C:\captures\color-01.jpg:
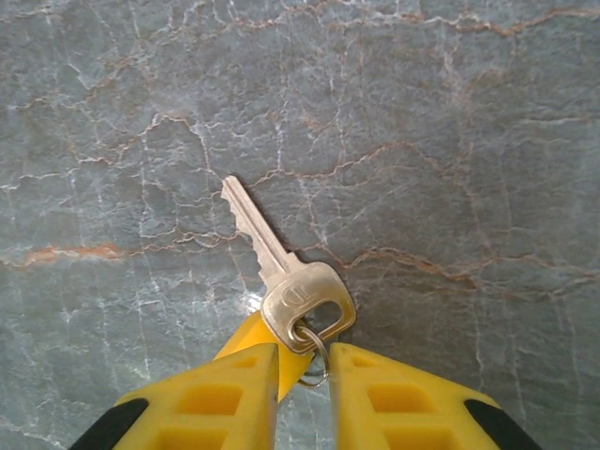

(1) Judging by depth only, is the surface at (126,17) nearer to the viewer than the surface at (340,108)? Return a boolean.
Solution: false
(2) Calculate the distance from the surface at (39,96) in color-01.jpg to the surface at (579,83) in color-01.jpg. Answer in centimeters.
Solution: approx 16.3 centimetres
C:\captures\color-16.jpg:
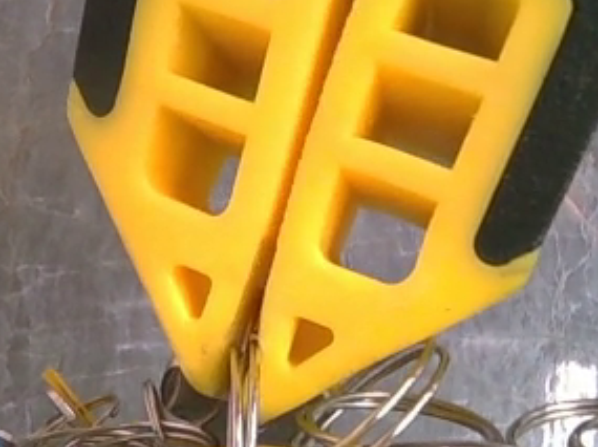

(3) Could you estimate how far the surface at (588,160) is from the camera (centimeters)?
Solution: The camera is 29.7 centimetres from the surface at (588,160).
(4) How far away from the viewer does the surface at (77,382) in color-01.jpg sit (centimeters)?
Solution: Somewhere near 14.6 centimetres.
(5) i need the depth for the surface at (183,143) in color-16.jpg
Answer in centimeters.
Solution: Maybe 9.8 centimetres.
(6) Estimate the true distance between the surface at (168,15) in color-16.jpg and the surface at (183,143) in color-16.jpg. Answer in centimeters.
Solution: Looks like 1.7 centimetres.
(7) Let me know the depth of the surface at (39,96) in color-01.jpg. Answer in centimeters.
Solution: It's about 13.1 centimetres away.
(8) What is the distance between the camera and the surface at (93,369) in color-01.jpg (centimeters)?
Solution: It's roughly 14.1 centimetres from the lens.
